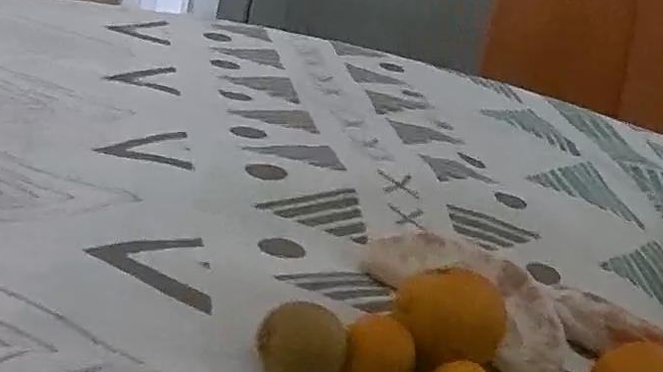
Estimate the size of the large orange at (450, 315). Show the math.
True size ≈ 3.1 cm
Opposite edges: (447, 268), (453, 360)
Size in the image = sqrt((453 - 447)^2 + (360 - 268)^2) = 92 px
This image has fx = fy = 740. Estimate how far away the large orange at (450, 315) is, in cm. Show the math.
Distance from the camera = focal length * true size / size in the image = 740 * 3.1 / 92 = 24.9 cm
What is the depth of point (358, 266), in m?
0.29
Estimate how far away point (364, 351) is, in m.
0.23
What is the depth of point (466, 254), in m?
0.29
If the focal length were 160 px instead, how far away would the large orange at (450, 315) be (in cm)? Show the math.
Distance from the camera = focal length * true size / size in the image = 160 * 3.1 / 92 = 5.4 cm
